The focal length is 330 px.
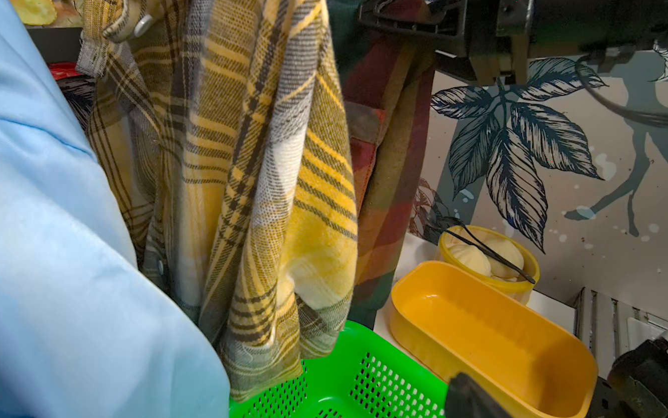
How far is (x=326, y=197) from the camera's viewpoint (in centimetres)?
16.5

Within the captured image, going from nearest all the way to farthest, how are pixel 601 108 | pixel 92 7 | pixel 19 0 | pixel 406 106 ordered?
1. pixel 92 7
2. pixel 406 106
3. pixel 19 0
4. pixel 601 108

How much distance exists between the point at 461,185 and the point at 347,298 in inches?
24.89

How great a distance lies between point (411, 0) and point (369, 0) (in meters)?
0.03

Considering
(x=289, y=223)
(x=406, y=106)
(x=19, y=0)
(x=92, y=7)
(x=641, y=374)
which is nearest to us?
(x=289, y=223)

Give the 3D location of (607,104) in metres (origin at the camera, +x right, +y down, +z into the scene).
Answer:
(0.434, -0.160, 0.605)

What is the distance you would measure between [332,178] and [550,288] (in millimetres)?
756

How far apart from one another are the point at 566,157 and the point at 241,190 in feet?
2.22

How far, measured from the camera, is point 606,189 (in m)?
0.65

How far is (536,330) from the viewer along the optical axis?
21.47 inches

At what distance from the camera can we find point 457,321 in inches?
23.28

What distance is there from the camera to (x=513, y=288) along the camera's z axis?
1.957ft

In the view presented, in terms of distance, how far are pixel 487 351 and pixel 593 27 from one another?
479 millimetres

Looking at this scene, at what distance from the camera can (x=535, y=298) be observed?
2.214ft

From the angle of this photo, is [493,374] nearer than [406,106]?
No

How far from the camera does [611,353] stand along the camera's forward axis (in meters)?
0.59

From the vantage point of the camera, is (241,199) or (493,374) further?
(493,374)

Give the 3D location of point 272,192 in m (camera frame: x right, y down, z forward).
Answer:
(-0.028, -0.007, 0.146)

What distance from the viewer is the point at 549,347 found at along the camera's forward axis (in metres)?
0.54

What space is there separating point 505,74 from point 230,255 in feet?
0.61

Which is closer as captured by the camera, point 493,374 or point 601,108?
point 493,374

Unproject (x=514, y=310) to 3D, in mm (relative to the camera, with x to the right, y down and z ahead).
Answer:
(269, 144, 561)

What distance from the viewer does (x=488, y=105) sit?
689 millimetres
